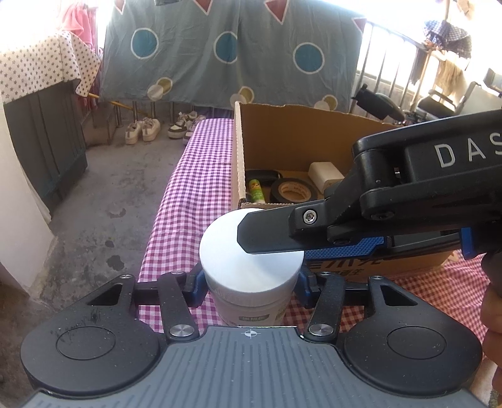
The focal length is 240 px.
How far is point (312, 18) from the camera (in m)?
1.049
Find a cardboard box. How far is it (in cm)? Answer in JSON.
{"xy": [288, 138], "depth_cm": 33.0}
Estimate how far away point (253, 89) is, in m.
1.363
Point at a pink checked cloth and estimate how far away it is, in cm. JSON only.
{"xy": [197, 191], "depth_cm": 31.3}
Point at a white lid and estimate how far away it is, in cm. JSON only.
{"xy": [243, 278], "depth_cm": 9.6}
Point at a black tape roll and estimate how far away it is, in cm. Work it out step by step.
Pixel: (281, 186)
Edges: (270, 190), (316, 190)
Apparent span = 316 - 270 = 46 px
Real span ≈ 6.4 cm
Distance from the camera = focal length · real span / apparent span = 240 · 6.4 / 46 = 33.4 cm
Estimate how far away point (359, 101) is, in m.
1.061
